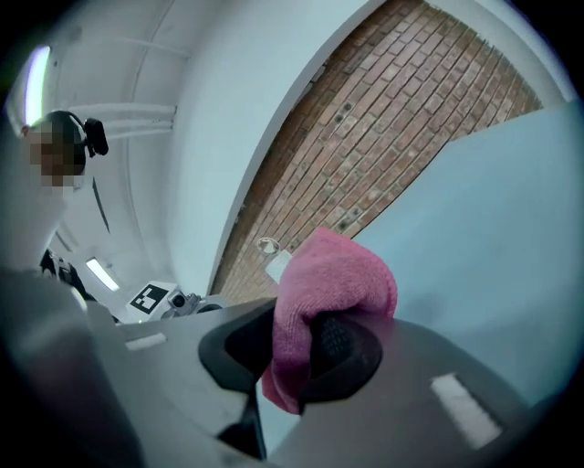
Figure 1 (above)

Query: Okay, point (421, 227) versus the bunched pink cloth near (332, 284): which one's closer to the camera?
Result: the bunched pink cloth near (332, 284)
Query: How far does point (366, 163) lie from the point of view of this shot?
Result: 538 mm
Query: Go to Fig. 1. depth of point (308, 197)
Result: 723 mm
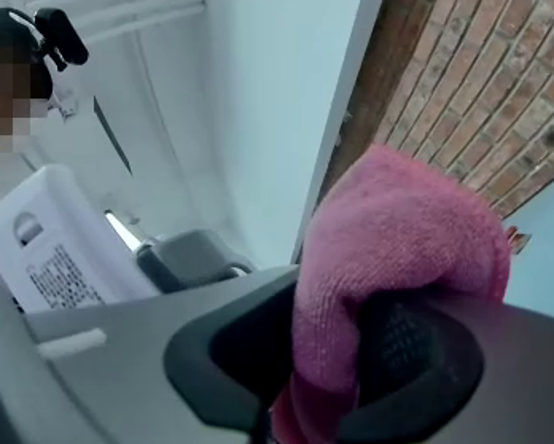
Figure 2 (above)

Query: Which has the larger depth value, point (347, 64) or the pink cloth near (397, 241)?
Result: point (347, 64)
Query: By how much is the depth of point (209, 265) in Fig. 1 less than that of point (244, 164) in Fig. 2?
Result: 721 mm
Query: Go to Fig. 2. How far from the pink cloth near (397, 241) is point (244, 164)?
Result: 2079 mm
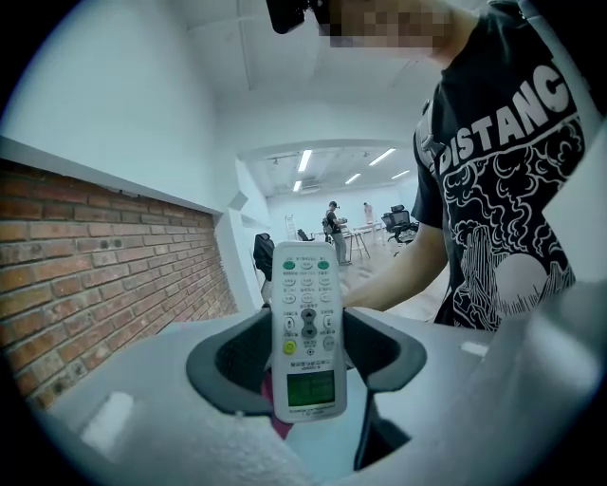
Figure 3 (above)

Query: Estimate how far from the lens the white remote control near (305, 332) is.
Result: 80 mm
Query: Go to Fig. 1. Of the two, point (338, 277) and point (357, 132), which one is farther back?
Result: point (357, 132)
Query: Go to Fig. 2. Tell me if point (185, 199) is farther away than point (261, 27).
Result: yes
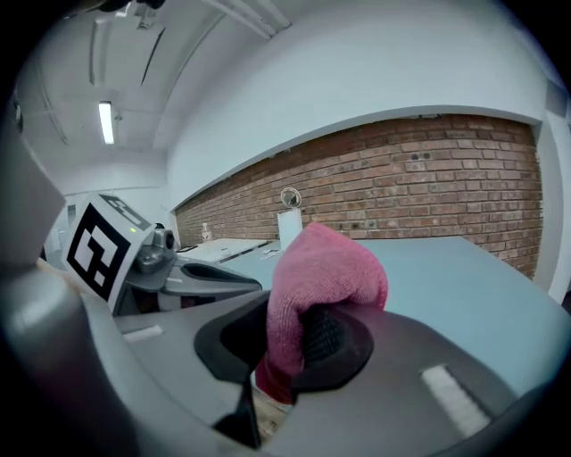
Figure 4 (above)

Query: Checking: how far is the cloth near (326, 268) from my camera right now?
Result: 77 mm
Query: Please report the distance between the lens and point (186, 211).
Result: 2371 mm
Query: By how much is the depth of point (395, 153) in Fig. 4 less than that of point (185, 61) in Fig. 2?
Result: 1336 mm
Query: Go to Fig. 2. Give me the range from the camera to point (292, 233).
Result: 1873 mm
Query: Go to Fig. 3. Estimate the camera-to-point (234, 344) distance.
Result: 50 mm
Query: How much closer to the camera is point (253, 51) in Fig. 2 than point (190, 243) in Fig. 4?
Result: 1457 mm
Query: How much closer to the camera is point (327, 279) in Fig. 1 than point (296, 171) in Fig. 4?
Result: 842 mm
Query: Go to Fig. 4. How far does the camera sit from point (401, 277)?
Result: 303 mm
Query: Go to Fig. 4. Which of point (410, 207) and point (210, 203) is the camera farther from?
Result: point (210, 203)
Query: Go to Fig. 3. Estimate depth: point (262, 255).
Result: 2432 mm
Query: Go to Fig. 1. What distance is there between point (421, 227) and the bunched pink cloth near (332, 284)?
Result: 310 mm
